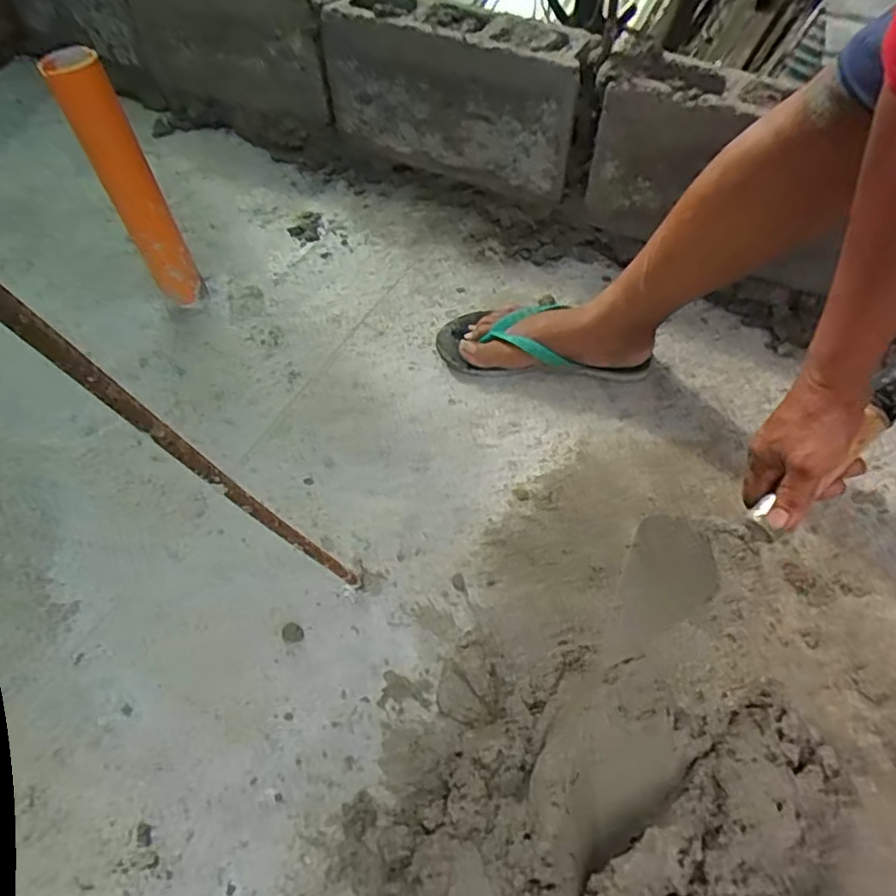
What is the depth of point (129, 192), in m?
0.743
